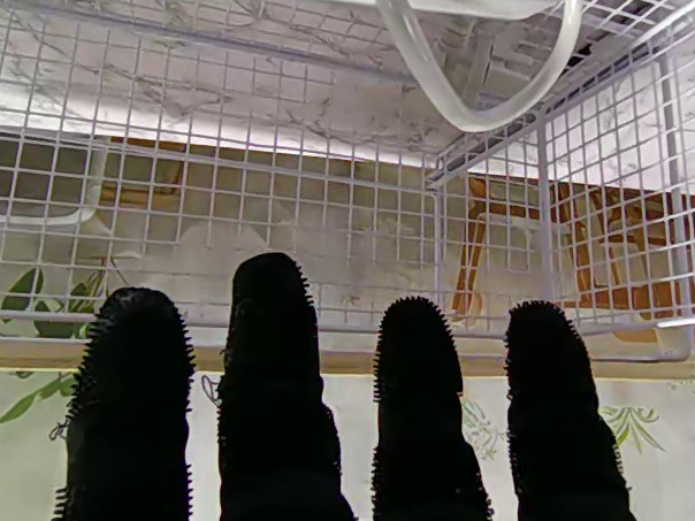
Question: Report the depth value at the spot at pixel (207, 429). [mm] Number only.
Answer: 661

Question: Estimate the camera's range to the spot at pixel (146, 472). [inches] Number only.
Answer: 3.9

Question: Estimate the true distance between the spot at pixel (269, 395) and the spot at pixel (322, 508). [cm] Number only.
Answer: 1.9

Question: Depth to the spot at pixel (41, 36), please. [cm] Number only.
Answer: 37.4

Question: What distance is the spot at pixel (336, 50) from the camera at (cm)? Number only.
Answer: 35.8

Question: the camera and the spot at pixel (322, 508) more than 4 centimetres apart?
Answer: Yes.

